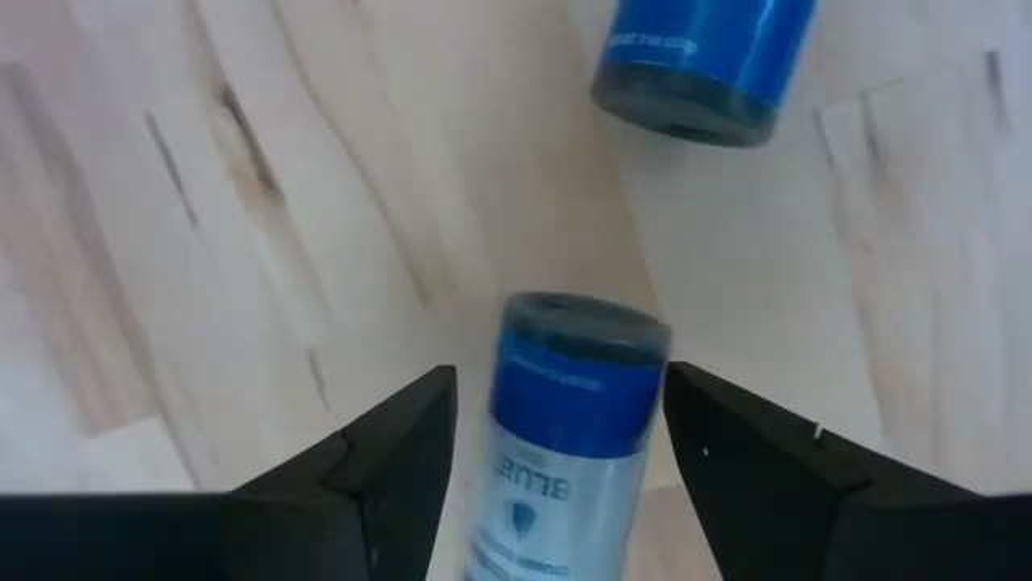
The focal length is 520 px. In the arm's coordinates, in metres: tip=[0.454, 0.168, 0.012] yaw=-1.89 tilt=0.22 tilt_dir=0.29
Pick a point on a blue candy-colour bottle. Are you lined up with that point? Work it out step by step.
Blue candy-colour bottle: pixel (582, 347)
Where the gripper would land: (567, 387)
Error right in the image ~ 0.003 m
Error up in the image ~ 0.015 m
Image right, in the arm's axes = (cos(yaw), sin(yaw)) = (cos(-1.89), sin(-1.89)) = (-0.314, -0.949)
Image up, in the arm's axes = (-sin(yaw), cos(yaw)) = (0.949, -0.314)
Move = error right * image right + error up * image up = 0.003 * (-0.314, -0.949) + 0.015 * (0.949, -0.314) = (0.013, -0.008) m
Goal = tip + move = (0.454, 0.168) + (0.013, -0.008) = (0.467, 0.160) m
Length of the move = sqrt(0.013**2 + (-0.008)**2) = 0.015 m
Lined up (within 0.02 m)? 0.015 < 0.02, so yes
